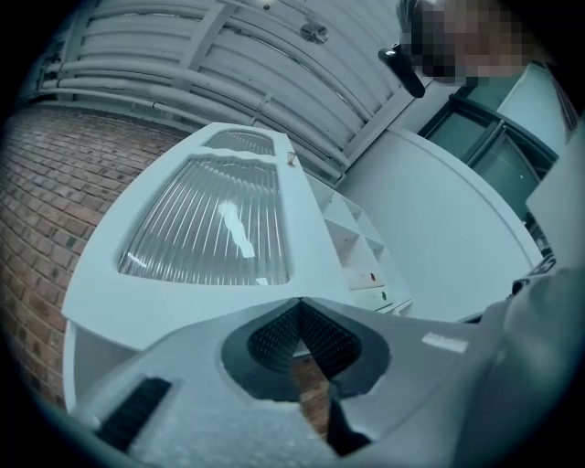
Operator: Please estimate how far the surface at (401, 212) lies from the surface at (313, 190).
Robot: 0.788 m
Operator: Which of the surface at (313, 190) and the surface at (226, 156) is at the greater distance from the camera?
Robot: the surface at (313, 190)
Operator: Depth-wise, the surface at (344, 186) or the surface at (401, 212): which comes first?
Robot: the surface at (401, 212)
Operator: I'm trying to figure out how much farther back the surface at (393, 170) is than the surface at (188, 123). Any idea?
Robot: 0.289 m
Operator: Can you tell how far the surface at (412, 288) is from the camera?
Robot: 0.744 m
